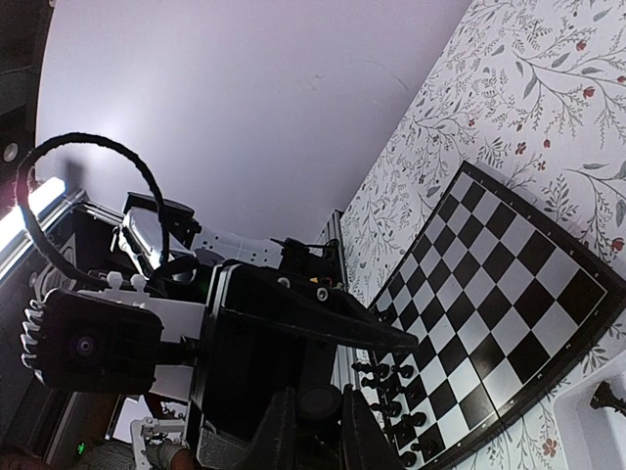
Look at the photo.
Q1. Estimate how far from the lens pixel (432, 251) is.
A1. 0.395 m.

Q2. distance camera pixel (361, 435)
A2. 0.067 m.

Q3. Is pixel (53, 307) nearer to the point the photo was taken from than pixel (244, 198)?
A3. Yes.

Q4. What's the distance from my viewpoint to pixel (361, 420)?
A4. 0.072 m.

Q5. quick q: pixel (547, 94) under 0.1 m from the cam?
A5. No.

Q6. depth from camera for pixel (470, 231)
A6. 0.338 m.

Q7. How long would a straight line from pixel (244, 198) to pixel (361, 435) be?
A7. 0.840 m.

